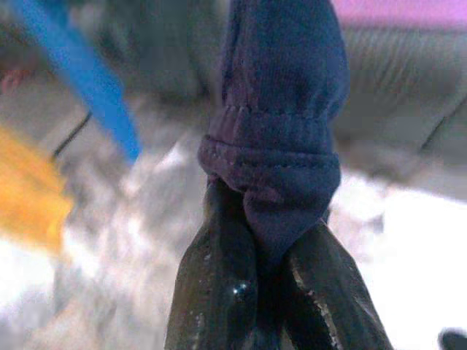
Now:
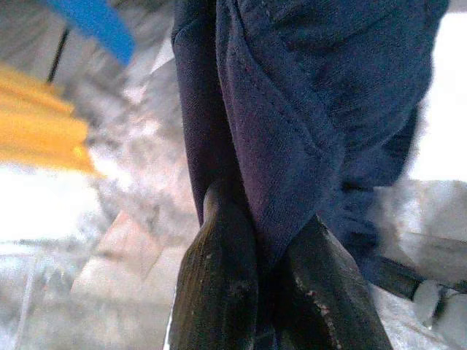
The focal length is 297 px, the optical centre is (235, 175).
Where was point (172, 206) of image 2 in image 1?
[130, 310]
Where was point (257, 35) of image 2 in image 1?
moved
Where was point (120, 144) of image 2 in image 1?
[99, 231]
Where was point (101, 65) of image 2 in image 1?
[108, 155]
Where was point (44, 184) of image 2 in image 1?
[2, 252]
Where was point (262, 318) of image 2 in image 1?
on the gripper
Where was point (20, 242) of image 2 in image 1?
out of view
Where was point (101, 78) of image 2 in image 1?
[103, 165]
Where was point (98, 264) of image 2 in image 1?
out of view
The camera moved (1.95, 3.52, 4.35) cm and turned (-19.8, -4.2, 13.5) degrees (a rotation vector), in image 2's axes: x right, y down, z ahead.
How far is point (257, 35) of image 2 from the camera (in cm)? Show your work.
Same point in image 1: it moved, so can't triangulate
Depth by eye ≈ 6.8 cm
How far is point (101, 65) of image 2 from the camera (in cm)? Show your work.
Same point in image 1: (108, 155)
Lens distortion: small
Corrected for the turn = (108, 155) rotated by (19.8, 4.2, -13.5) degrees = (112, 79)
Parallax in y = 79 − 65 = 14 px
Pixels from centre = 79 − 175 = -96 px
Depth = (focal length × move down − pixels from centre × move ahead) / parallax = (297 × 3.52 − (-96) × 4.35) / 14 = (1045.44 − (-417.6)) / 14 = 1463.04 / 14 = 104.5 cm
